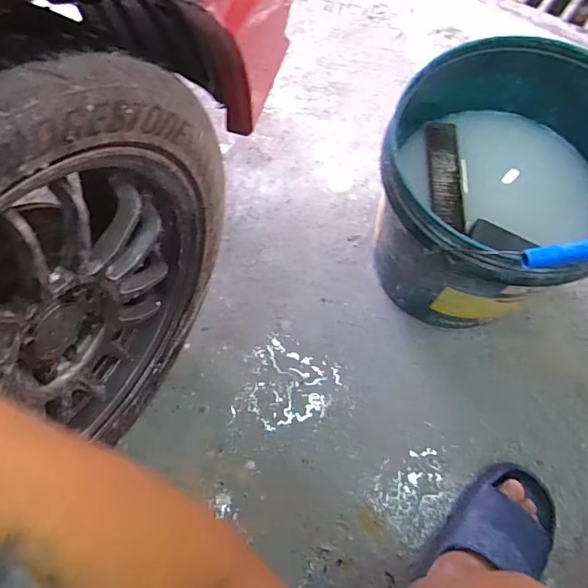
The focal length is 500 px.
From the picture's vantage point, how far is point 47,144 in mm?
352

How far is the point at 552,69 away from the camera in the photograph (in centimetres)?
64.4

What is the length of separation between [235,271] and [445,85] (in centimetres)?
42.9

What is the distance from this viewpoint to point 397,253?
0.716 metres

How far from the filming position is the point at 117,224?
0.520m

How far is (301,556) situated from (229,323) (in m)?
0.371

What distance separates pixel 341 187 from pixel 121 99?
58.2 cm

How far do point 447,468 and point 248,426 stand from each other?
0.307 metres

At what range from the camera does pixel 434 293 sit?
27.37 inches

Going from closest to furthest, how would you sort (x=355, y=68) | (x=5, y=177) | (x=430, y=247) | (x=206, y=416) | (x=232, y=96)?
1. (x=5, y=177)
2. (x=430, y=247)
3. (x=232, y=96)
4. (x=206, y=416)
5. (x=355, y=68)

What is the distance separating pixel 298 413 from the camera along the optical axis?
78.5cm

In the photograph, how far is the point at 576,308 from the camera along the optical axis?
870mm

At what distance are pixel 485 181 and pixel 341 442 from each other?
0.433 meters

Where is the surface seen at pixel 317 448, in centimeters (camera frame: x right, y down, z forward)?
(3.4, 23.9, 77.3)

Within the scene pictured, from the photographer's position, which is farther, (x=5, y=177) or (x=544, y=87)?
(x=544, y=87)

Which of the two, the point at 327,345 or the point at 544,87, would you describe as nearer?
the point at 544,87

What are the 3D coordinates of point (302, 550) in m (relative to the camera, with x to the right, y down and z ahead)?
(0.010, 0.376, 0.731)

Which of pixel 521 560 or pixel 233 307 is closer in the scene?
pixel 521 560

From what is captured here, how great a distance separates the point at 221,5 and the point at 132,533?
0.450 metres

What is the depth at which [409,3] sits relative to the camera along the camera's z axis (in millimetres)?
1124

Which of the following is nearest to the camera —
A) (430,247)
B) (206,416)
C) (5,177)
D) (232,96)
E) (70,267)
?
(5,177)

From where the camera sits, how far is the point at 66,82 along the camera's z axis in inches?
13.80

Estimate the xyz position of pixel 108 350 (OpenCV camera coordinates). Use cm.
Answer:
(-26.4, 8.1, 68.6)
